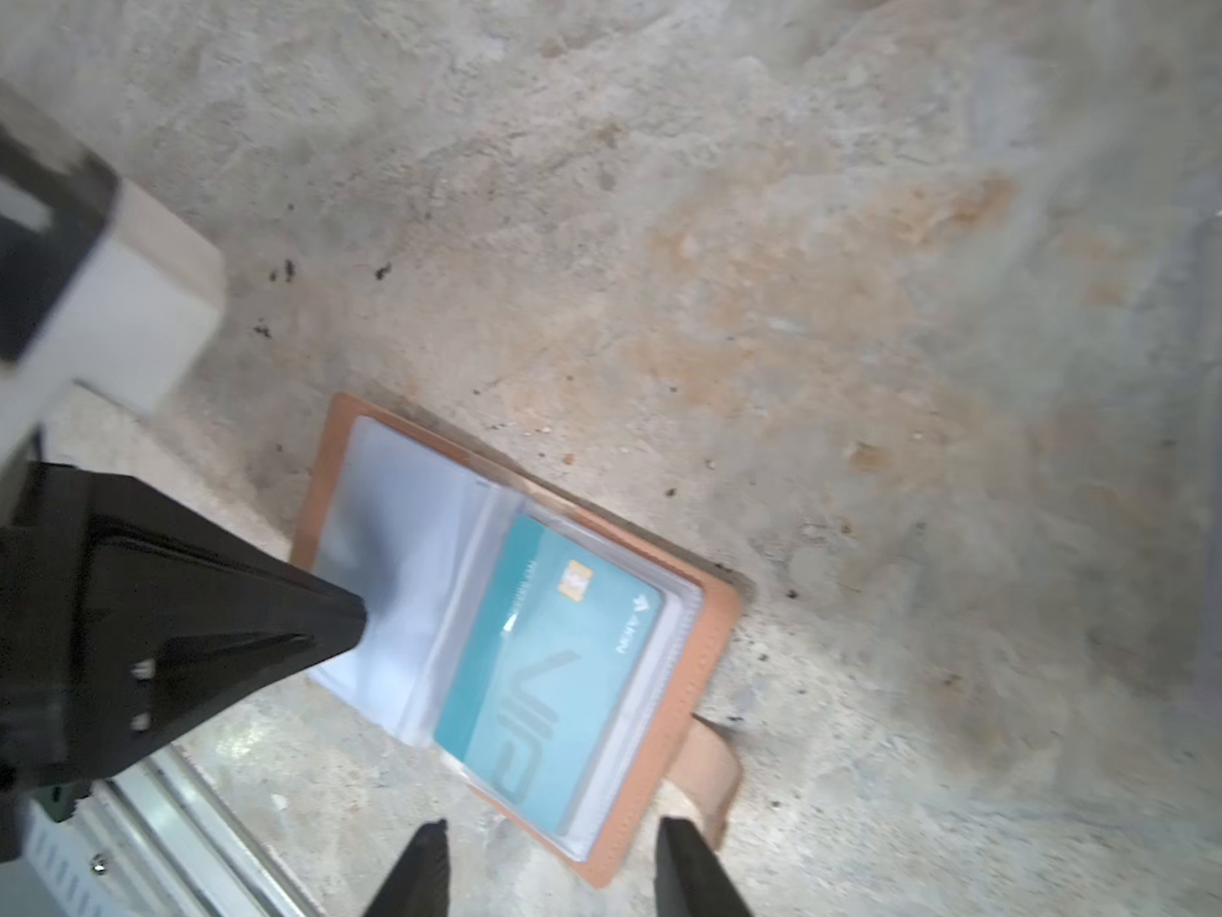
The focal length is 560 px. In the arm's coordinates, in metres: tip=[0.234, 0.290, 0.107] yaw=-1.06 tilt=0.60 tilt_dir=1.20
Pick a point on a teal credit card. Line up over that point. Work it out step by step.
Teal credit card: at (566, 617)
Where the gripper would land: (658, 702)
Error right in the image ≈ -0.029 m
Error up in the image ≈ 0.023 m
Image right, in the arm's axes = (cos(yaw), sin(yaw)) = (cos(-1.06), sin(-1.06)) = (0.489, -0.872)
Image up, in the arm's axes = (-sin(yaw), cos(yaw)) = (0.872, 0.489)
Move = error right × image right + error up × image up = -0.029 × (0.489, -0.872) + 0.023 × (0.872, 0.489) = (0.006, 0.037) m
New position = tip + move = (0.234, 0.290) + (0.006, 0.037) = (0.240, 0.327) m
Distance to move = √(0.006² + 0.037²) = 0.037 m
Already lined up (within 0.02 m)? 0.037 ≥ 0.02, so no
